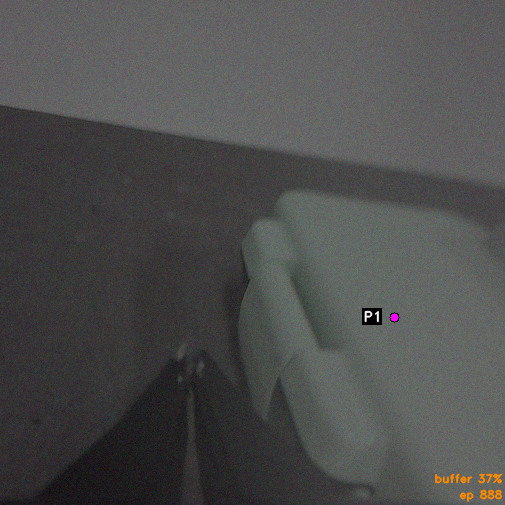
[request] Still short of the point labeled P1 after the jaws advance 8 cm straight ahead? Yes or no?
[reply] yes
